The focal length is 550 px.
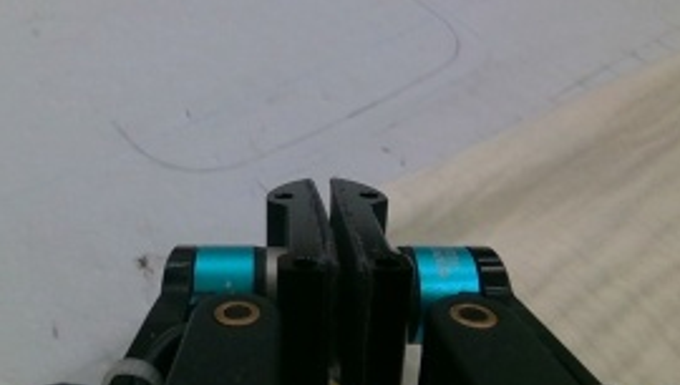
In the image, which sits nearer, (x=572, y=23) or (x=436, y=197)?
(x=436, y=197)

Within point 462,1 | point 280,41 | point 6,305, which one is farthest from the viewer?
point 462,1

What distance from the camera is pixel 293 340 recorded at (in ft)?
0.262

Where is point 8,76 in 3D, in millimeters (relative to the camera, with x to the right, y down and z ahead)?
(-113, -40, 174)

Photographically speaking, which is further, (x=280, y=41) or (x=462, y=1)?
(x=462, y=1)

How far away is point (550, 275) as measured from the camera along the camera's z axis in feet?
0.532

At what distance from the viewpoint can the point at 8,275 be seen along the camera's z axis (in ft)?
0.421

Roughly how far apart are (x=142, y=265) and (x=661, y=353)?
0.137 m

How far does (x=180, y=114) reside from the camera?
0.177 m

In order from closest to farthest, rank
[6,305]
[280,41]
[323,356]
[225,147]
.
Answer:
1. [323,356]
2. [6,305]
3. [225,147]
4. [280,41]

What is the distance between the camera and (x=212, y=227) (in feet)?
0.493

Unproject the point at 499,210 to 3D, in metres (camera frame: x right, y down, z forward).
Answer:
(0.048, 0.006, 0.175)

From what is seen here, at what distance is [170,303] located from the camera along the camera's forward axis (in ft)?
0.262

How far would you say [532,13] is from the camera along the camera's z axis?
10.14 inches

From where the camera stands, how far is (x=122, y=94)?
17.8 centimetres

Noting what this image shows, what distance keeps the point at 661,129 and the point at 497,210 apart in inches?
3.36

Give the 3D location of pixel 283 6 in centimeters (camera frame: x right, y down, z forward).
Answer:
(-2.4, -7.8, 22.9)

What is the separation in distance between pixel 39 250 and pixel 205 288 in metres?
0.078

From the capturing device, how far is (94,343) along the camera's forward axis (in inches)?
4.80

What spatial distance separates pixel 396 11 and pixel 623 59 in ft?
0.315

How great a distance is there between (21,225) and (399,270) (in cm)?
11.2

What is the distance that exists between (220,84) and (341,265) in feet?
0.397

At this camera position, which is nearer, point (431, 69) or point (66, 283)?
point (66, 283)
